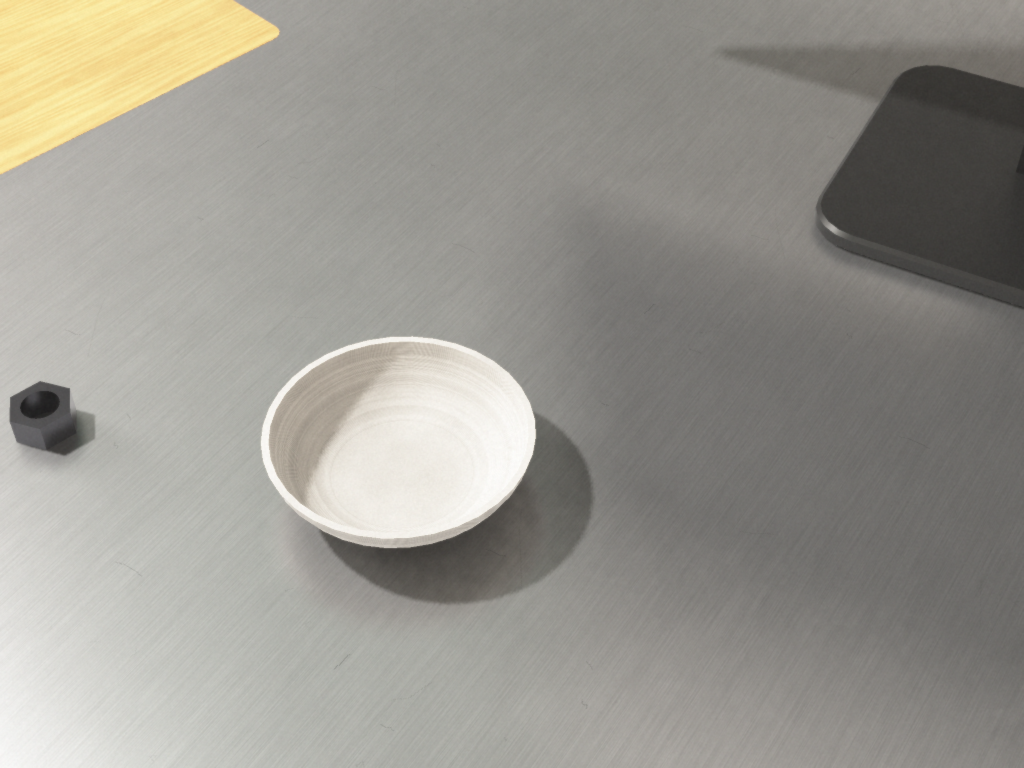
depth at the bowl seen at x=398, y=441 = 26 in
the nut seen at x=38, y=405 range from camera = 26 in
the spot at pixel x=315, y=387 camera depth = 25 in
